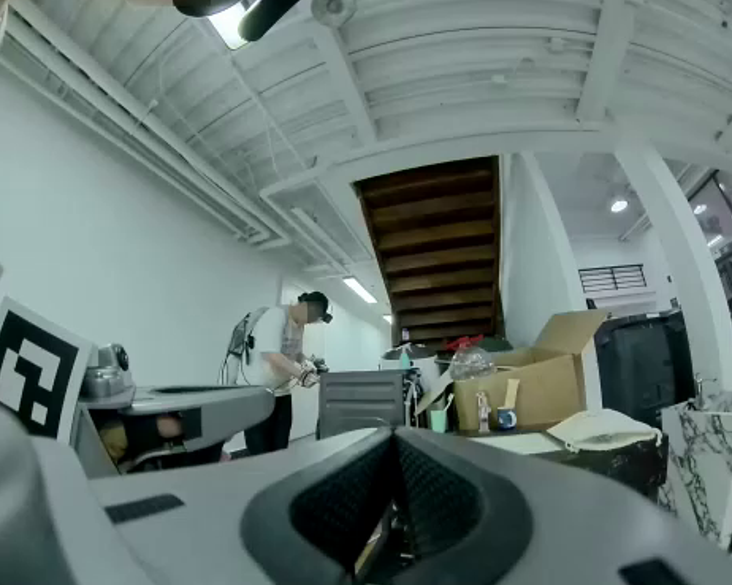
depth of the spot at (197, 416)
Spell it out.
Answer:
One hundred thirteen millimetres.
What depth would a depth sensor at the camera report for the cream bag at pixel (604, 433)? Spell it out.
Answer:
Three hundred ninety-five millimetres.
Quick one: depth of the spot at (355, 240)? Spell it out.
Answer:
Two thousand nine hundred ninety-four millimetres.
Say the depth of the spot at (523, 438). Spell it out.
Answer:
Six hundred eighty-four millimetres.
